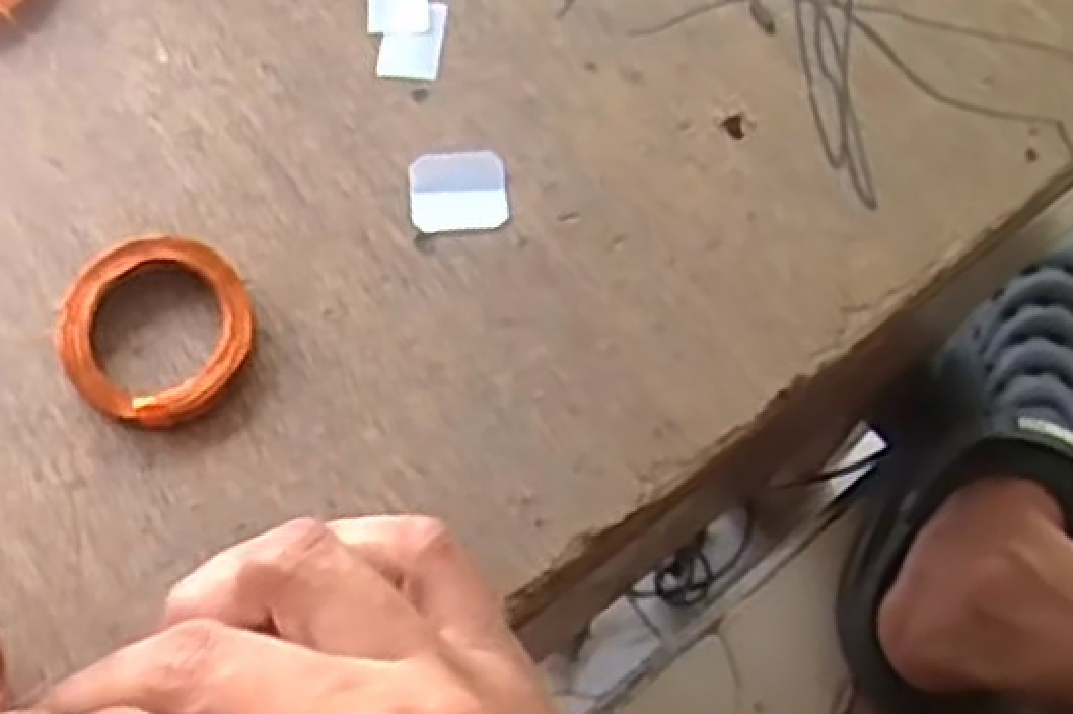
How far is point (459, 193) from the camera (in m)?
0.338
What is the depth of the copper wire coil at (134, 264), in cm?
31.7
